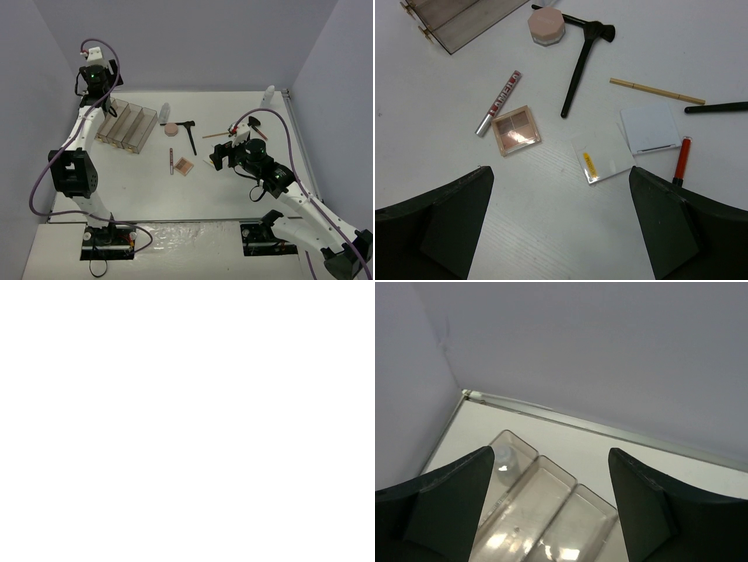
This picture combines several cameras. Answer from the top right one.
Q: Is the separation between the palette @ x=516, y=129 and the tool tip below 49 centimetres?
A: yes
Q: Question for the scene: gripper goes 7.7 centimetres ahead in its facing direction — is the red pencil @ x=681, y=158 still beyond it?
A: yes
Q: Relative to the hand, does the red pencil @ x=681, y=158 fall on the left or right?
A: right
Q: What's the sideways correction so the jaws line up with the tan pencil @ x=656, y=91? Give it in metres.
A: right by 0.156 metres
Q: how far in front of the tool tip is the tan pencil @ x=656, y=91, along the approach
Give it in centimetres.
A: 22.1 centimetres
